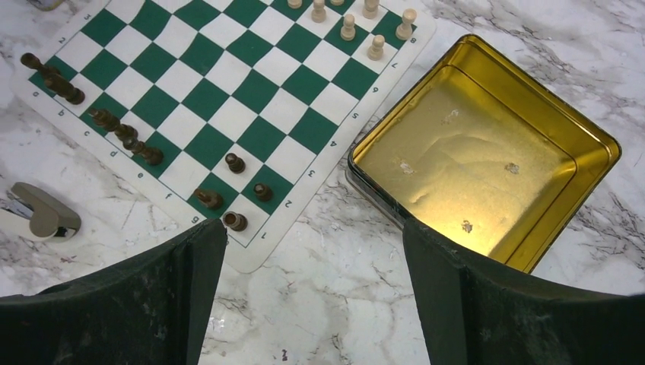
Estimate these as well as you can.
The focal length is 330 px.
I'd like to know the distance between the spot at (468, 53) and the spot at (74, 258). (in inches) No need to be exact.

17

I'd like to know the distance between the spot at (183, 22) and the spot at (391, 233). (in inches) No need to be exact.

12

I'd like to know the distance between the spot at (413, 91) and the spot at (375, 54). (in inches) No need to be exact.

3

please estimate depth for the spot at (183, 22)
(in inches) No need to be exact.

14

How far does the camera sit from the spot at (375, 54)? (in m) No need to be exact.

0.34

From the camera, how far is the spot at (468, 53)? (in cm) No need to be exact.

32

